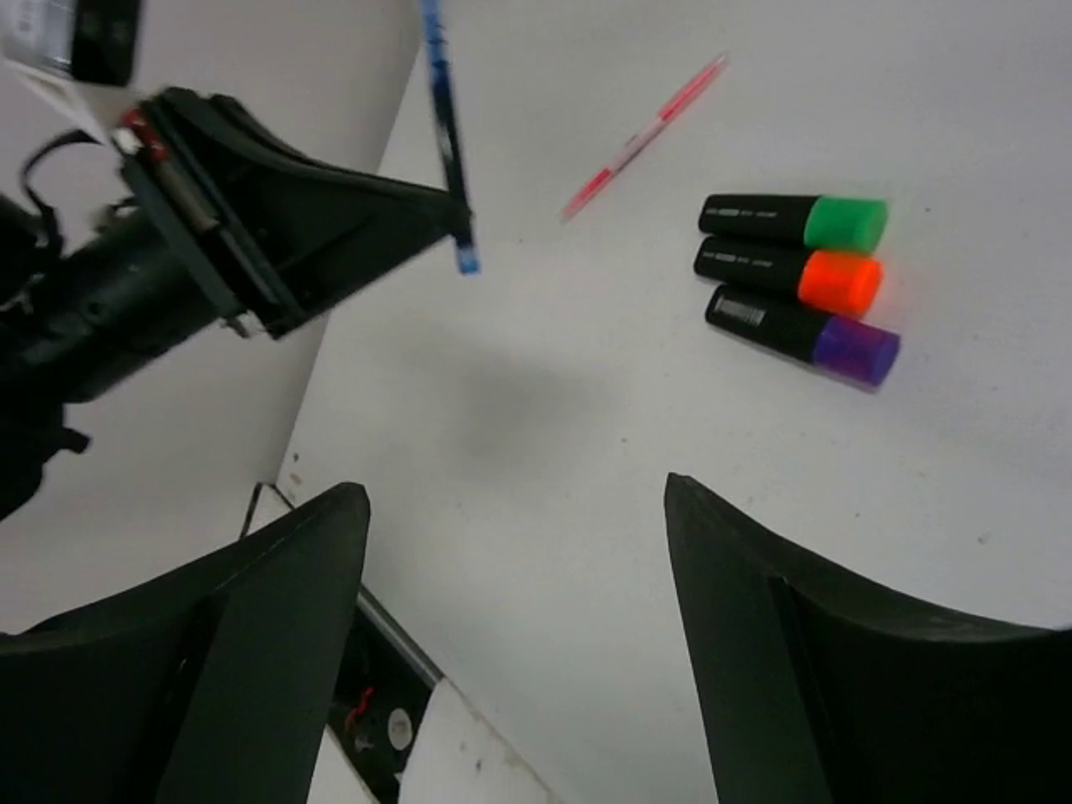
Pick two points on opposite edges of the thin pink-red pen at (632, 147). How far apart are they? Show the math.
Real span ≈ 15.3 cm
Edges: (561, 217), (727, 56)
Span in the image = √((727 − 561)² + (217 − 56)²) = 231 px
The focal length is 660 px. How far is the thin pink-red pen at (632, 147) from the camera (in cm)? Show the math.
Distance = focal length × real span ÷ span in the image = 660 × 15.3 ÷ 231 = 43.7 cm
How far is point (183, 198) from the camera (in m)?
0.25
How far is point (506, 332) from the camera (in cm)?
51.7
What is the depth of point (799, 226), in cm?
33.8
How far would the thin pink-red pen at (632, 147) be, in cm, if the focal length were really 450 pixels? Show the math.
Distance = focal length × real span ÷ span in the image = 450 × 15.3 ÷ 231 = 29.8 cm
